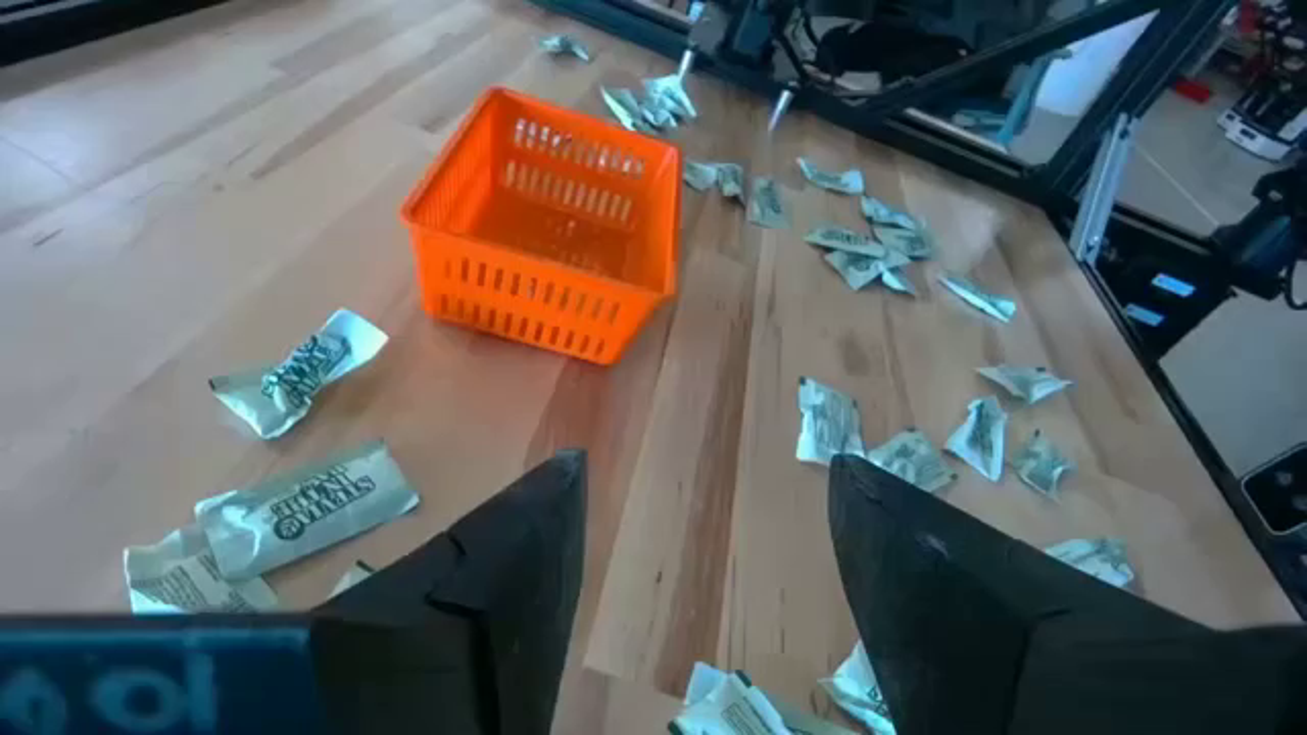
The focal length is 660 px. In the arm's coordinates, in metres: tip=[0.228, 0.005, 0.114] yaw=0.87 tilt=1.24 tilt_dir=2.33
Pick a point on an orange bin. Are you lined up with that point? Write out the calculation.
Orange bin: at (542, 207)
Where the gripper would land, going straight down: below the picture
Error right in the picture ≈ -0.049 m
Error up in the picture ≈ 0.291 m
Picture right, in the arm's axes = (cos(yaw), sin(yaw)) = (cos(0.87), sin(0.87)) = (0.645, 0.764)
Picture up, in the arm's axes = (-sin(yaw), cos(yaw)) = (-0.764, 0.645)
Move = error right × picture right + error up × picture up = -0.049 × (0.645, 0.764) + 0.291 × (-0.764, 0.645) = (-0.254, 0.150) m
Goal = tip + move = (0.228, 0.005) + (-0.254, 0.150) = (-0.026, 0.155) m
Length of the move = √((-0.254)² + 0.150²) = 0.295 m
Lined up (within 0.02 m)? 0.295 ≥ 0.02, so no
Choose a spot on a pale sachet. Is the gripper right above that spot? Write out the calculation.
Pale sachet: at (266, 395)
Where the gripper would land, going straight down: below the picture
Error right in the picture ≈ -0.124 m
Error up in the picture ≈ 0.107 m
Picture right, in the arm's axes = (cos(yaw), sin(yaw)) = (cos(0.87), sin(0.87)) = (0.645, 0.764)
Picture up, in the arm's axes = (-sin(yaw), cos(yaw)) = (-0.764, 0.645)
Move = error right × picture right + error up × picture up = -0.124 × (0.645, 0.764) + 0.107 × (-0.764, 0.645) = (-0.162, -0.026) m
Goal = tip + move = (0.228, 0.005) + (-0.162, -0.026) = (0.066, -0.021) m
Length of the move = √((-0.162)² + (-0.026)²) = 0.164 m
Lined up (within 0.02 m)? 0.164 ≥ 0.02, so no
